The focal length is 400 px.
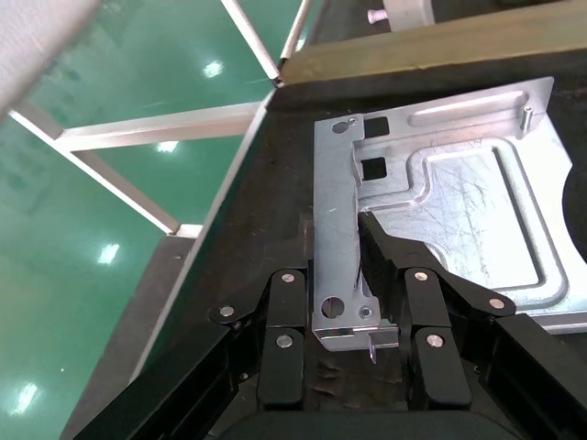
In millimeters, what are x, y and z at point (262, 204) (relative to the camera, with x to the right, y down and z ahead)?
(-19, -9, 247)

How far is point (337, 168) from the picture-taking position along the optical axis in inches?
7.37

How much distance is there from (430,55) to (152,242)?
2.776 feet

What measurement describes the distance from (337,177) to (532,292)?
95mm

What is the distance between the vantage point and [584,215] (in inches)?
6.15

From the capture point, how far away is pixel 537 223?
16.9cm

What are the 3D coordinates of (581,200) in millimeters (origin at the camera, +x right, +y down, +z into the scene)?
(121, -8, 160)

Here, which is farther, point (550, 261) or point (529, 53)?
point (529, 53)

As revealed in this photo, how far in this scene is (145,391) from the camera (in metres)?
0.08

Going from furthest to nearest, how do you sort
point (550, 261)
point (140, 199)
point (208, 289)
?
1. point (140, 199)
2. point (208, 289)
3. point (550, 261)

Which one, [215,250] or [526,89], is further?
[215,250]

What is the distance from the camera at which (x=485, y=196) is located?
0.19 m

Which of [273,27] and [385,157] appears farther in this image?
[273,27]

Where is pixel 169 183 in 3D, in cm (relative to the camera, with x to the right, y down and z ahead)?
(-29.7, -8.6, 97.4)

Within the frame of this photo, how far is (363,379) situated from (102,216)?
0.83 meters

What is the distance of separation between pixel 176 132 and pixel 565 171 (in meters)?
0.49

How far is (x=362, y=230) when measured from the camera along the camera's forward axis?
160 millimetres

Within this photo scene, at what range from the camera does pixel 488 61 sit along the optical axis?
0.726 feet

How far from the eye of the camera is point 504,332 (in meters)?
0.10

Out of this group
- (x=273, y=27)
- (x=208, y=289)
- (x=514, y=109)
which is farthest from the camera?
(x=273, y=27)

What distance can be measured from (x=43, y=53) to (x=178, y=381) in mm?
71

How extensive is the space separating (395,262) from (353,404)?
0.07 metres

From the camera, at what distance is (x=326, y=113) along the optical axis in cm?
26.6
